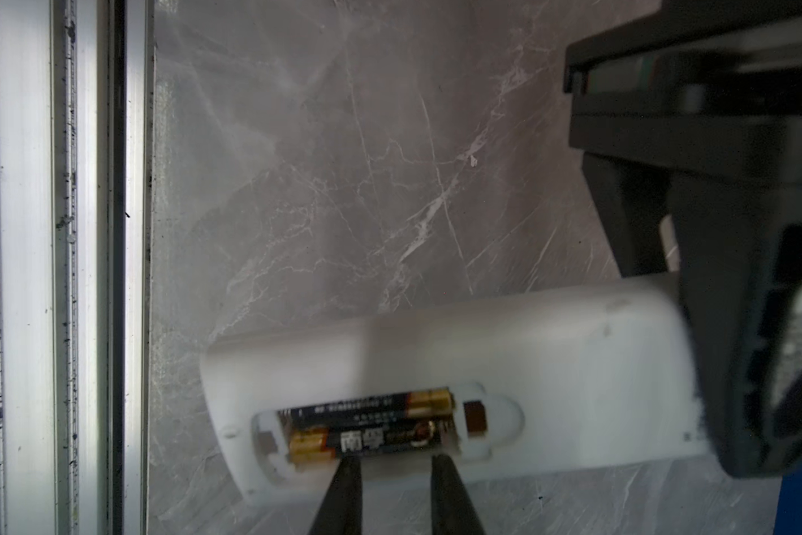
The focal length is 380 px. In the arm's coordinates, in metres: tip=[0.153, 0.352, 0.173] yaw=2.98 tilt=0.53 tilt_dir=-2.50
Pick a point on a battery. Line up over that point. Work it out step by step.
Battery: at (373, 411)
Going straight down, the gripper lands at: (388, 457)
Gap right in the image ≈ -0.005 m
Gap up in the image ≈ 0.013 m
Image right, in the arm's axes = (cos(yaw), sin(yaw)) = (cos(2.98), sin(2.98)) = (-0.987, 0.161)
Image up, in the arm's axes = (-sin(yaw), cos(yaw)) = (-0.161, -0.987)
Move = gap right × image right + gap up × image up = -0.005 × (-0.987, 0.161) + 0.013 × (-0.161, -0.987) = (0.003, -0.014) m
New position = tip + move = (0.153, 0.352) + (0.003, -0.014) = (0.156, 0.338) m
Length of the move = √(0.003² + (-0.014)²) = 0.014 m
Already lined up (within 0.02 m)? 0.014 < 0.02, so yes
